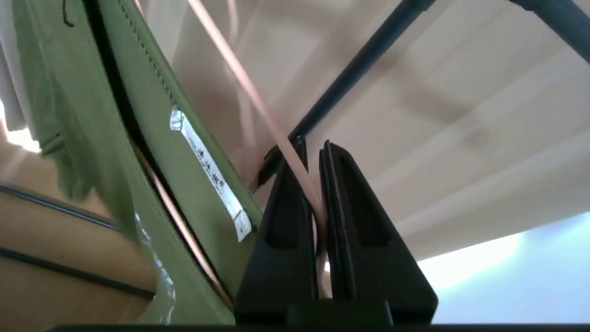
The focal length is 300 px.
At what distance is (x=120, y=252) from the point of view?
2.965ft

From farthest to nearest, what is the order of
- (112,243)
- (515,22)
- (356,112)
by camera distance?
(112,243) → (356,112) → (515,22)

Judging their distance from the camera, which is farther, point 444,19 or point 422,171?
point 422,171

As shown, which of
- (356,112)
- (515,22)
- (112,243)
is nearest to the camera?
(515,22)

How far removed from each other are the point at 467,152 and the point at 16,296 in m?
1.193

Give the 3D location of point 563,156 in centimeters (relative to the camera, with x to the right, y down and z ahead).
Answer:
(55.9, -2.4, 60.2)

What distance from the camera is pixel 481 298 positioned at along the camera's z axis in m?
0.843

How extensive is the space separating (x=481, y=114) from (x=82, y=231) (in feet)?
3.555

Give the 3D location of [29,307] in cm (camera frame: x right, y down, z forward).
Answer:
(-69.2, 36.8, 77.0)

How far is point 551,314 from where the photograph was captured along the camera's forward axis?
0.708m

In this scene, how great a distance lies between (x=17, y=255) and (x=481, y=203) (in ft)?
4.099

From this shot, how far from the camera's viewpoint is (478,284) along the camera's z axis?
85.8 centimetres

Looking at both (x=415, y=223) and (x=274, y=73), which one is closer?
(x=274, y=73)

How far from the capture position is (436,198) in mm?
838

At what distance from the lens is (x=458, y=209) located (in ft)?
2.731

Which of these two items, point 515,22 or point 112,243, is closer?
point 515,22

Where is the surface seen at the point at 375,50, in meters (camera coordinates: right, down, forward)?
(0.075, -0.106, 0.267)

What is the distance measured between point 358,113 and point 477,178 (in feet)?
1.170

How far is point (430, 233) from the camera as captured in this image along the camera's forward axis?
3.158ft

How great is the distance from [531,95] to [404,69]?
0.808 ft

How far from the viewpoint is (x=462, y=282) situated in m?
0.902

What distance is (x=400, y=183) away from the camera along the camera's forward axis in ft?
2.759

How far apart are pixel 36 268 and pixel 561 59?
4.176 ft
